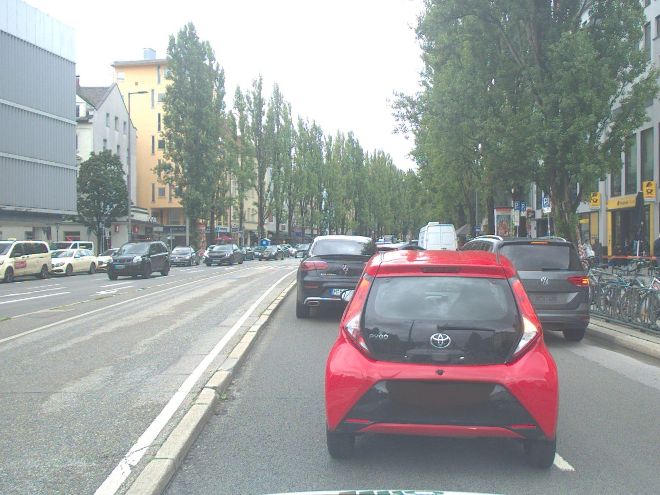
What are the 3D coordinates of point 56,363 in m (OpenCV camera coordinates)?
(-3.20, 1.30, 7.95)

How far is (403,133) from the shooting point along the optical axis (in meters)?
32.0

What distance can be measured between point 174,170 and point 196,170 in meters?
2.41

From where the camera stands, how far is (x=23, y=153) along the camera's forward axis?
55.4m

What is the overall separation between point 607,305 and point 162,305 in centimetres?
923

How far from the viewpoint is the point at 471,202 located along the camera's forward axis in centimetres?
5313

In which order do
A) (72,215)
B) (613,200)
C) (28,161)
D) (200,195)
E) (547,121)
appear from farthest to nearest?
(200,195) > (72,215) > (28,161) > (613,200) > (547,121)

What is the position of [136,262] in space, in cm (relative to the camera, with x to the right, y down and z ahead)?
(-880, 65, 3068)

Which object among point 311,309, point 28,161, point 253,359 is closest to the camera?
point 253,359

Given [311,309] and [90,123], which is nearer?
[311,309]

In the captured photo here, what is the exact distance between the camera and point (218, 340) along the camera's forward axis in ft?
31.7

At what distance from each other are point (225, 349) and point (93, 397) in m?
2.69

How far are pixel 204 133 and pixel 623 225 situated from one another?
5259cm

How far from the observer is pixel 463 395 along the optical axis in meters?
4.37

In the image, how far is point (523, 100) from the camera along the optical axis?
31.3 m

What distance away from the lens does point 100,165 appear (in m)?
69.7

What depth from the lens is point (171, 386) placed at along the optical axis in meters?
6.61

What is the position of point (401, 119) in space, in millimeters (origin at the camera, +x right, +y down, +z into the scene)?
(3449, -5884, 31828)

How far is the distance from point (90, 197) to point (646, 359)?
6699cm

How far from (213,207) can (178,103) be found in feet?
43.5

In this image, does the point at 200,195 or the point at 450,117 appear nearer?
the point at 450,117

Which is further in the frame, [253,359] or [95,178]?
[95,178]

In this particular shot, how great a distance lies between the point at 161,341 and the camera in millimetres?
9622
